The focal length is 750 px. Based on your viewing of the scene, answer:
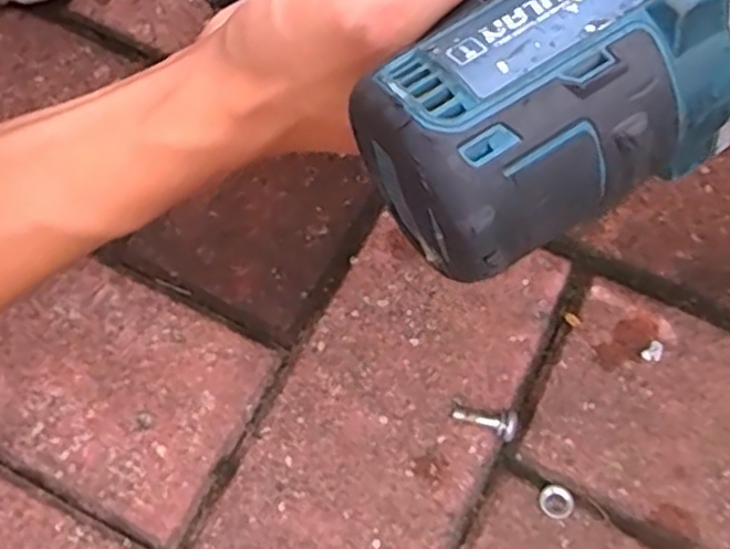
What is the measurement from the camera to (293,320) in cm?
39.4

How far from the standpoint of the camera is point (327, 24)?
7.96 inches

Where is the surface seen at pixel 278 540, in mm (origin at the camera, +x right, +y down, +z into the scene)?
(-41, 125, 354)

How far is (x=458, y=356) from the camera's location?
383 millimetres

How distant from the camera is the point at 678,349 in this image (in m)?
0.38

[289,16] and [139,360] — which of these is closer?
[289,16]

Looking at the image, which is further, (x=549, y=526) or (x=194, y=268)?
(x=194, y=268)

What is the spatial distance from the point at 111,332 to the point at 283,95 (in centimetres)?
21.8

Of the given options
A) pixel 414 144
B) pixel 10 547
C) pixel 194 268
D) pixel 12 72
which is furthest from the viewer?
pixel 12 72

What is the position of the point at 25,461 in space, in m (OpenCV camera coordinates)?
(-0.165, 0.091, 0.368)

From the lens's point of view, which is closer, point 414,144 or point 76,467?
point 414,144

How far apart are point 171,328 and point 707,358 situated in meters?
0.27

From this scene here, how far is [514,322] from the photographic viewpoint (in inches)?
15.27

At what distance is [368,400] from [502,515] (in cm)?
8.4

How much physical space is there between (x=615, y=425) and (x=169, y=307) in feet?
0.77

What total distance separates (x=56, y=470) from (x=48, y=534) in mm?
29

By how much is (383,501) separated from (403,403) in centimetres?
4.8

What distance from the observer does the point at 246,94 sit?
22.5 centimetres

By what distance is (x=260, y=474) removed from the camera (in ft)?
1.20

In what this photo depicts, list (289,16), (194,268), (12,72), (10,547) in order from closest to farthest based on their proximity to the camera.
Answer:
(289,16) < (10,547) < (194,268) < (12,72)

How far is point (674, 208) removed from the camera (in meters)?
0.41

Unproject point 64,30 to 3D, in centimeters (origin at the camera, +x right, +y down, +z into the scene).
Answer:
(-18.2, -14.8, 45.8)

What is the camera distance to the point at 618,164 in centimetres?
17.5
